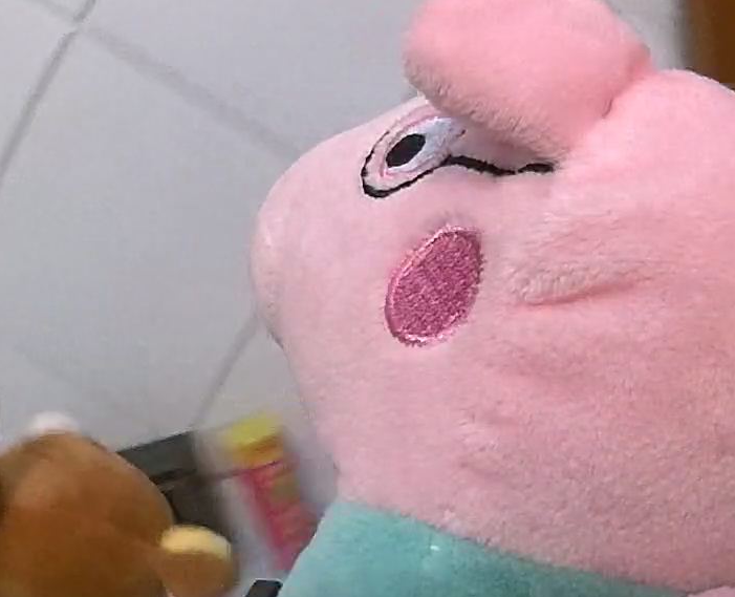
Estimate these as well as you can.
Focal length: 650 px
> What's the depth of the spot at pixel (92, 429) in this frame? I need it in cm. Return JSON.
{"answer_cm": 89.8}
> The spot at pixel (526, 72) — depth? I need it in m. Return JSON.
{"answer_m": 0.079}
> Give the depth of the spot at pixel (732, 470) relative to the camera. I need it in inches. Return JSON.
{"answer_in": 2.4}
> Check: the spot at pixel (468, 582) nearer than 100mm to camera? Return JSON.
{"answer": true}
